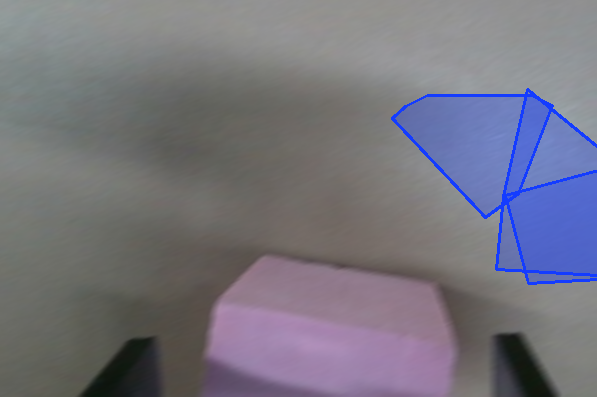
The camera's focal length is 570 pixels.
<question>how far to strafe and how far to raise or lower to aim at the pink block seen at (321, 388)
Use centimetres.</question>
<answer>left 0.1 centimeters, then down 0.3 centimeters</answer>
